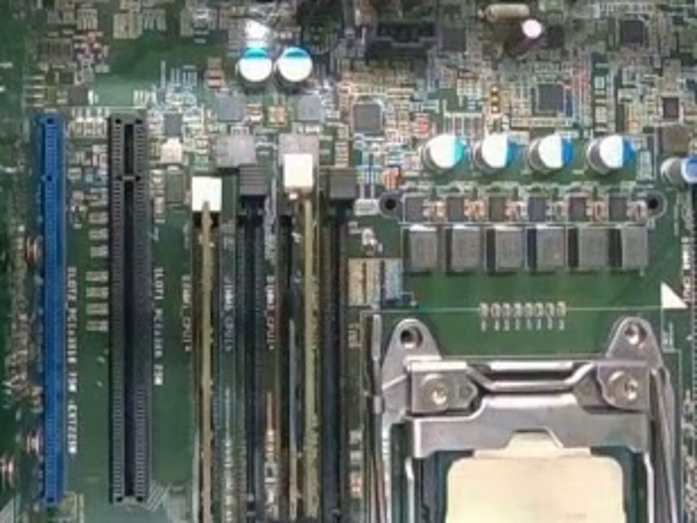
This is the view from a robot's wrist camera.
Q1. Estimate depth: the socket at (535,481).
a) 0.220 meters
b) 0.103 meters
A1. a

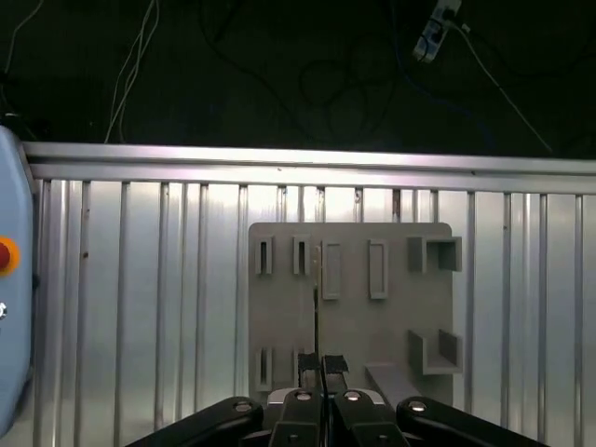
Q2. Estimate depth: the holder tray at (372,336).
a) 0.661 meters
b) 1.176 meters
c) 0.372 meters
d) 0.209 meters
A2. c

